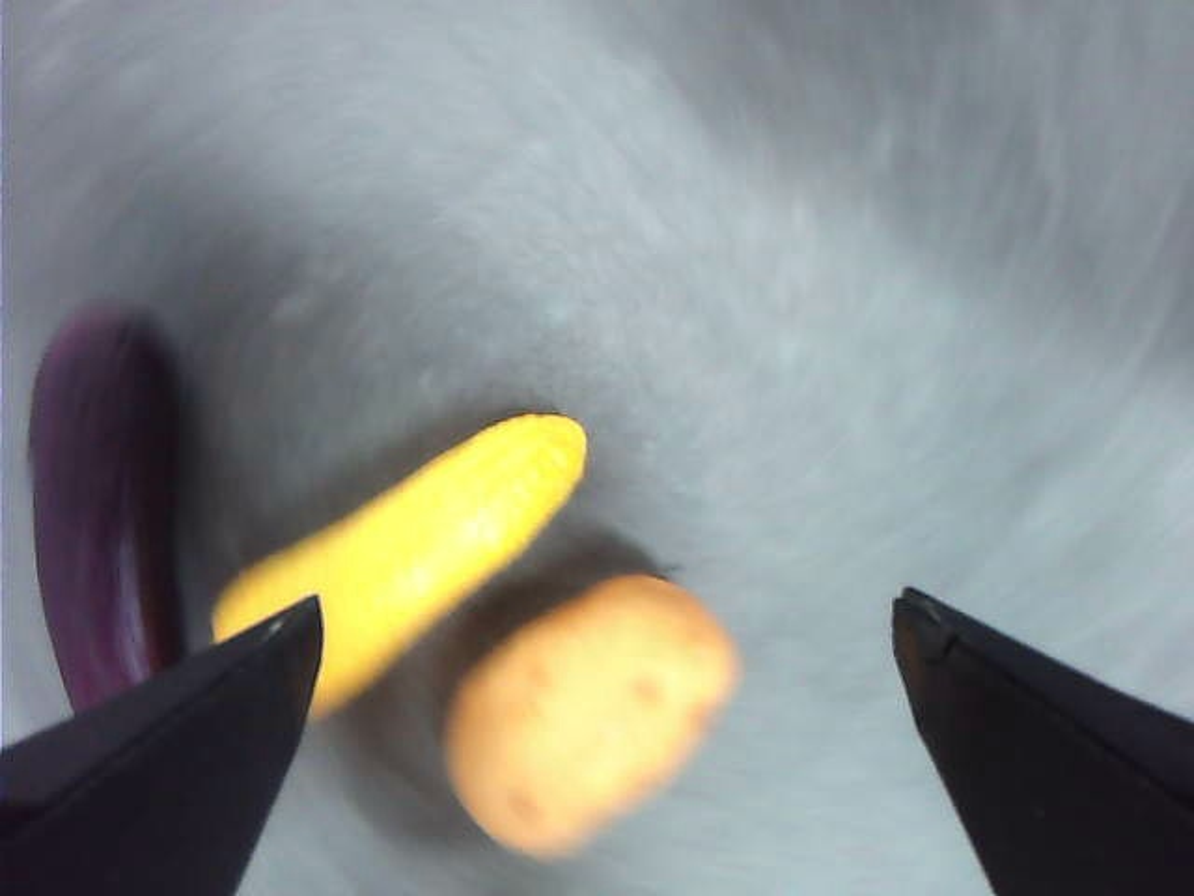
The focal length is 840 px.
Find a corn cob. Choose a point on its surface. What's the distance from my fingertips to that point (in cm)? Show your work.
Where the fingertips would meet: at (610, 620), depth ≈ 13.3 cm
Corn cob: at (420, 542), depth ≈ 26.8 cm
Forward = object depth − fingertip depth = 26.8 − 13.3 = 13.5 cm
Right of the fingertips ≈ -6.0 cm
Down from the fingertips ≈ 0.3 cm
Distance = √(forward² + right² + down²) = √(13.5² + (-6.0)² + 0.3²) = 14.8 cm
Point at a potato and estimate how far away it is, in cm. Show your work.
Location: (588, 710)
Edges: (460, 802), (713, 617)
Size in the image = √((713 − 460)² + (802 − 617)²) = 313 px
True size ≈ 9.4 cm
Depth = focal length × true size ÷ size in the image = 840 × 9.4 ÷ 313 = 25.2 cm
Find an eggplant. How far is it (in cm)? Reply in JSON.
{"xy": [103, 493], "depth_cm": 26.6}
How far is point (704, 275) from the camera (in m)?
0.333
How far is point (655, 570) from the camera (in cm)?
30.6
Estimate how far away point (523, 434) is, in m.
0.283
